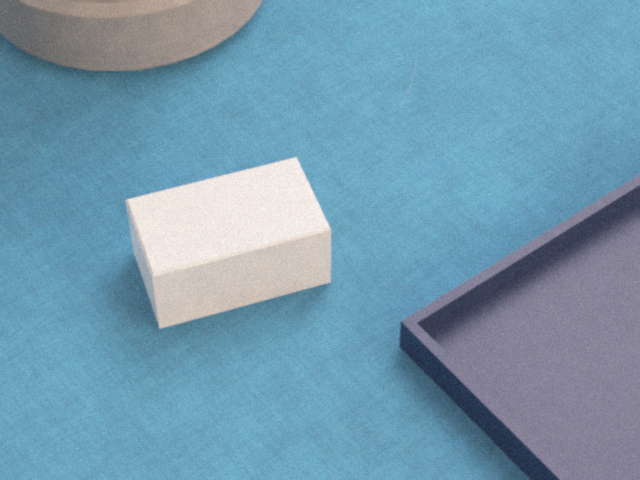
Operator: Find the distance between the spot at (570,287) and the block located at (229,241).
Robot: Roughly 11.9 centimeters in a straight line.
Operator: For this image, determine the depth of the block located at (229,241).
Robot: Depth: 44.8 centimeters.
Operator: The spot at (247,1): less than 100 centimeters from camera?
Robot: yes
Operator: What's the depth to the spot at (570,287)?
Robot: The spot at (570,287) sits about 46.8 centimeters away.
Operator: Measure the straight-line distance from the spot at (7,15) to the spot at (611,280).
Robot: Roughly 25.8 centimeters.
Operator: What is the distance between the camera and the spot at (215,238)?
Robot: About 44.9 centimeters.
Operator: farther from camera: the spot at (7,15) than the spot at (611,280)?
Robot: yes
